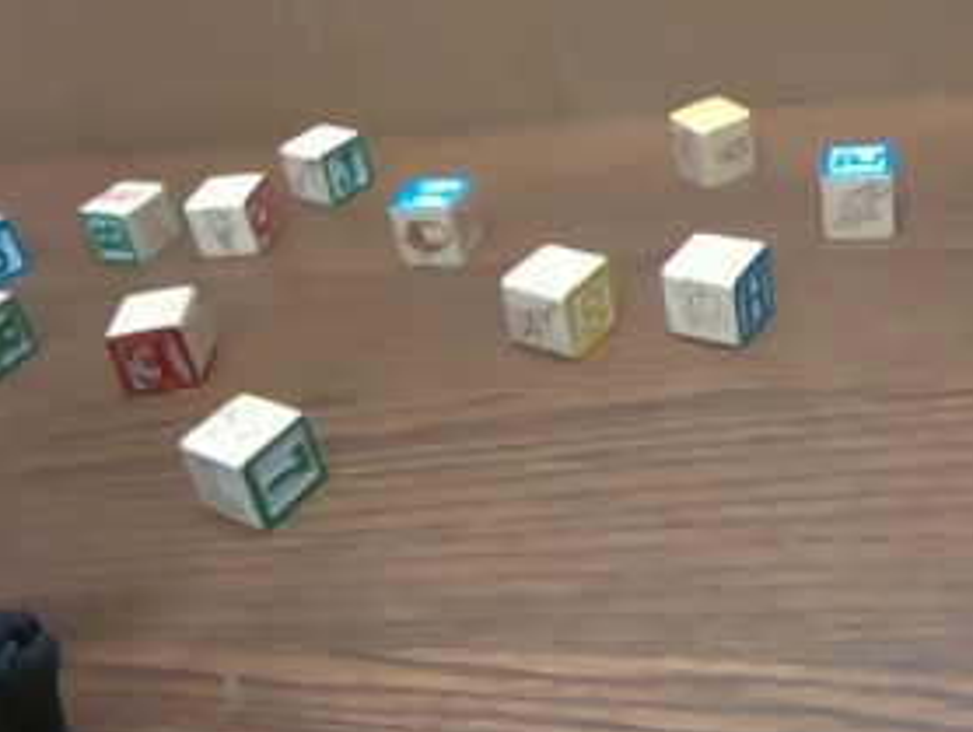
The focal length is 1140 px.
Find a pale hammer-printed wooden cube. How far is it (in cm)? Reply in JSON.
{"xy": [250, 450], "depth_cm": 36.6}
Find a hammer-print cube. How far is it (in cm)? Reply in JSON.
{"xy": [232, 204], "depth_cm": 53.8}
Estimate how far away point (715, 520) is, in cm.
35.2
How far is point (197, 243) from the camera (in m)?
0.553
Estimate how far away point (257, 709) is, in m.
0.313
